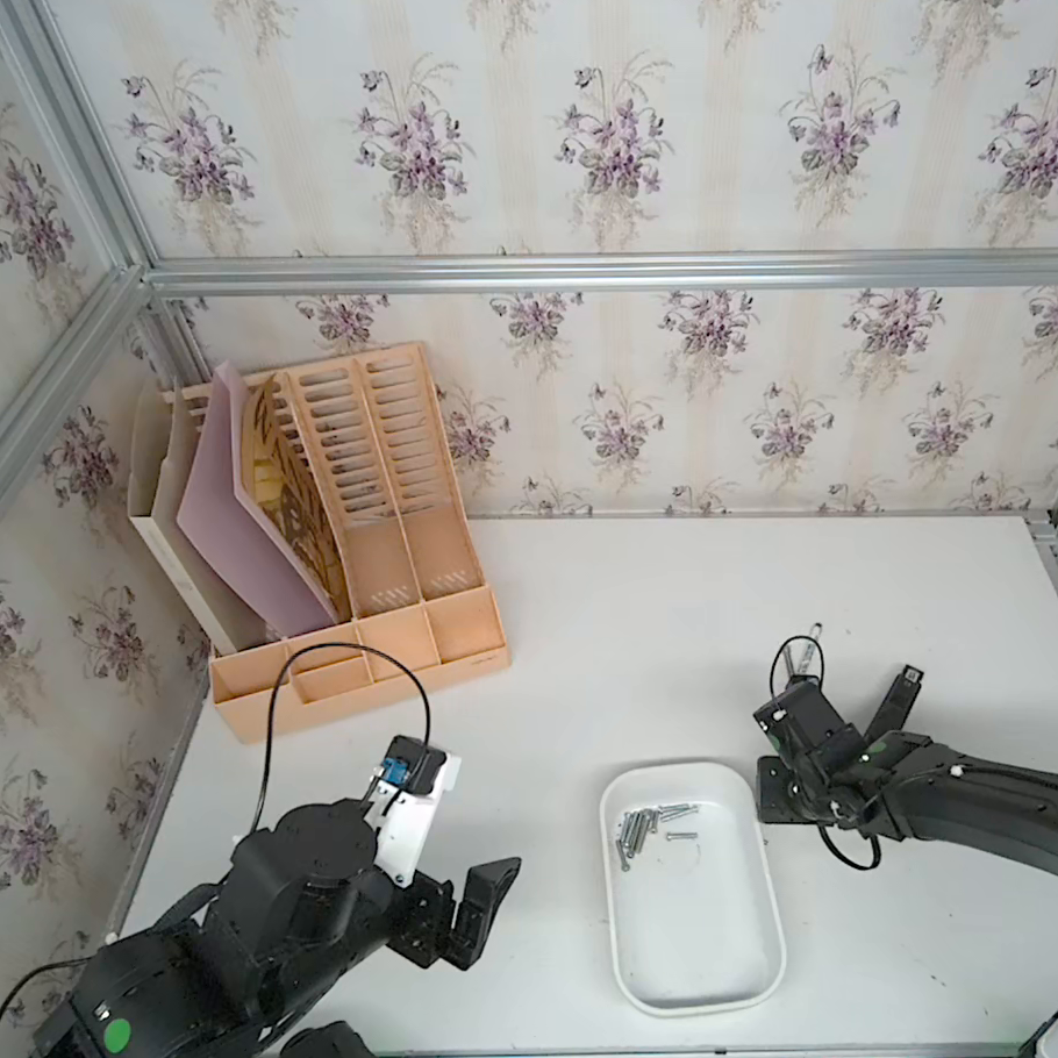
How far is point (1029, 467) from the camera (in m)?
1.224
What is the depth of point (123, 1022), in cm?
42.0
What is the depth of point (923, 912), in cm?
87.2
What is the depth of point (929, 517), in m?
1.255
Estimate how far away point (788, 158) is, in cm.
90.9
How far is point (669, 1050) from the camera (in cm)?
80.0
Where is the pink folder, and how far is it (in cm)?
(208, 504), 83.9 cm
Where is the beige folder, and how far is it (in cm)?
(166, 426), 88.6 cm
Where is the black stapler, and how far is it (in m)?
(907, 685), 1.012 m
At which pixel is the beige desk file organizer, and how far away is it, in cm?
(357, 455), 111.2 cm
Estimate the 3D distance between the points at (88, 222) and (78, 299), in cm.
8.3
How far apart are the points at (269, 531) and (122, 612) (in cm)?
23.3
